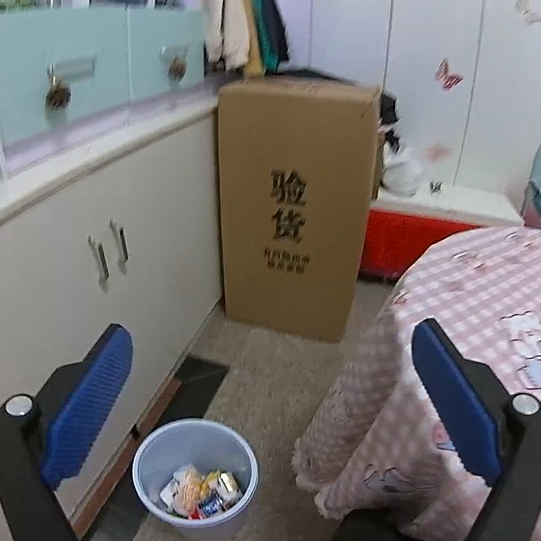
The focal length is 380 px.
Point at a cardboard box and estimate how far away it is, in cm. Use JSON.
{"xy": [296, 144], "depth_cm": 99.6}
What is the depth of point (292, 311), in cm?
125.8
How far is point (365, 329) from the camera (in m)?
1.32
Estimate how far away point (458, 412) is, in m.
0.08
